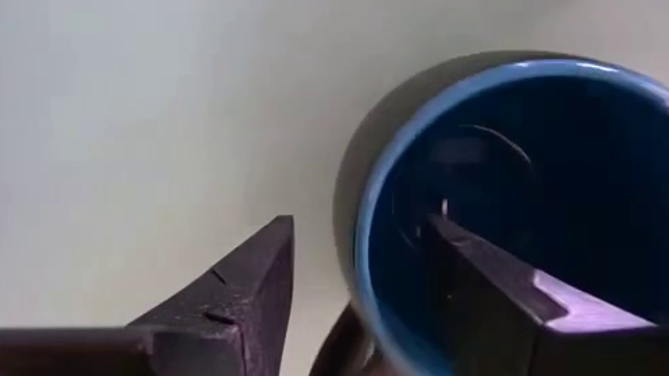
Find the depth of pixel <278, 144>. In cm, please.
20.3 cm
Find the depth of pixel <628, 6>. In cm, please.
18.0 cm
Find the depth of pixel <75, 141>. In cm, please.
21.4 cm
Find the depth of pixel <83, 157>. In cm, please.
21.4 cm
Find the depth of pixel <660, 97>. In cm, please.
8.9 cm
